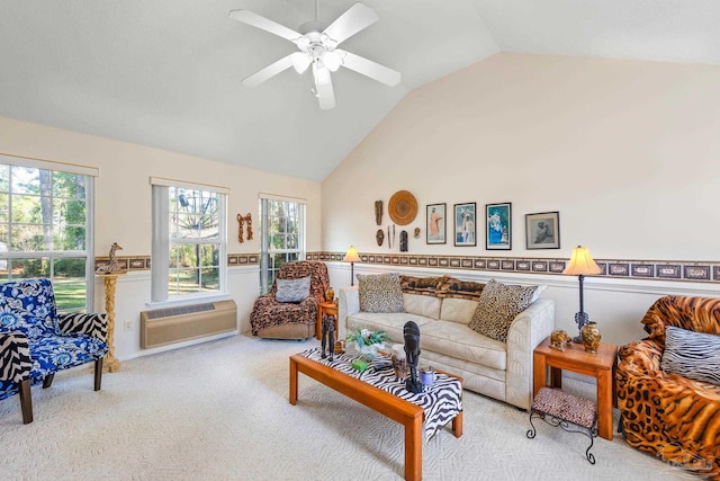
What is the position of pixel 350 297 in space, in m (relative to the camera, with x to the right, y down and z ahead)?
(-0.12, 0.70, 3.89)

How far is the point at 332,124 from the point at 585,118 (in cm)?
300

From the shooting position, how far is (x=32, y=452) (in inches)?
80.0

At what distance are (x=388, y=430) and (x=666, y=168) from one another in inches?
121

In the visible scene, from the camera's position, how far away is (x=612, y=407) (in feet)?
7.55

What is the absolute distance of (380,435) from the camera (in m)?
2.21

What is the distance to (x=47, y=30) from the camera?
246cm

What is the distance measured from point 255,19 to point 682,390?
11.1 ft

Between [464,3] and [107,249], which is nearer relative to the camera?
[464,3]

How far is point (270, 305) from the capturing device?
4.38 meters

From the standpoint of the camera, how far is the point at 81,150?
3326 mm

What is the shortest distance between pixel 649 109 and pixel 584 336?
79.3 inches

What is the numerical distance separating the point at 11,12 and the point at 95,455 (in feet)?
10.3

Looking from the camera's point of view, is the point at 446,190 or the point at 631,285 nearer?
the point at 631,285

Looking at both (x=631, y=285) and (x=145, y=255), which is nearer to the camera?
(x=631, y=285)

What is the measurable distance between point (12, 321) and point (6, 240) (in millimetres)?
919

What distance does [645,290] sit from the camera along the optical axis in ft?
8.96

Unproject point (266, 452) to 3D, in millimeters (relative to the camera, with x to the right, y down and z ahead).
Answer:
(-602, 1355, 2033)

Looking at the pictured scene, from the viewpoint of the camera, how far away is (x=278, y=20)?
2.94 meters

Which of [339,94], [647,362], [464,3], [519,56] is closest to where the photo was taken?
[647,362]

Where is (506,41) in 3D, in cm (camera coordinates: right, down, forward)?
(149, -202, 322)

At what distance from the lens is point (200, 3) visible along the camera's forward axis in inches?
101

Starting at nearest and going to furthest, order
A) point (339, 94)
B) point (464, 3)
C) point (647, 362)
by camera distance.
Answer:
1. point (647, 362)
2. point (464, 3)
3. point (339, 94)
